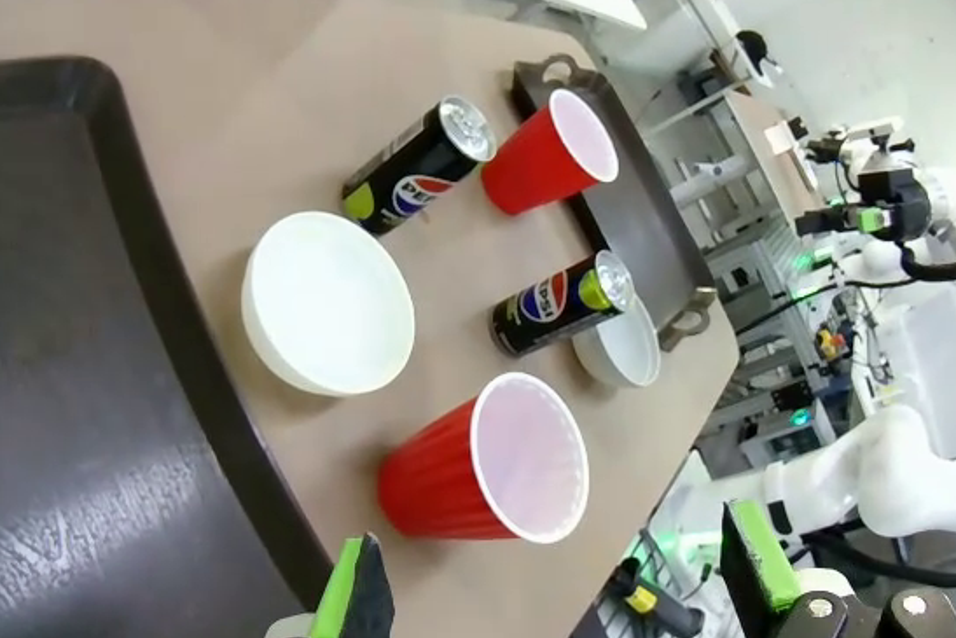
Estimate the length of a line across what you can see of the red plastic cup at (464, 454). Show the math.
Actual size ≈ 11.8 cm
Opposite edges: (393, 451), (585, 461)
Size in pixels = √((585 − 393)² + (461 − 451)²) = 192 px
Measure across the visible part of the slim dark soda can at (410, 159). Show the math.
Actual size ≈ 4.6 cm
Opposite edges: (396, 140), (437, 195)
Size in pixels = √((437 − 396)² + (195 − 140)²) = 69 px
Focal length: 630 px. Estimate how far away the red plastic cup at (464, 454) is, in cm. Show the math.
Distance from the camera = focal length × actual size ÷ size in pixels = 630 × 11.8 ÷ 192 = 38.7 cm
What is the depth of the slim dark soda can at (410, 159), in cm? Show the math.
Distance from the camera = focal length × actual size ÷ size in pixels = 630 × 4.6 ÷ 69 = 42.0 cm
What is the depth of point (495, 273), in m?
0.563
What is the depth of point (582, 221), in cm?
71.2
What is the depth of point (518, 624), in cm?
41.9
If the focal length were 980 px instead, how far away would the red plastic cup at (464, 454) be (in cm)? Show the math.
Distance from the camera = focal length × actual size ÷ size in pixels = 980 × 11.8 ÷ 192 = 60.2 cm
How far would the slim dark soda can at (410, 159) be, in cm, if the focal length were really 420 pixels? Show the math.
Distance from the camera = focal length × actual size ÷ size in pixels = 420 × 4.6 ÷ 69 = 28.0 cm
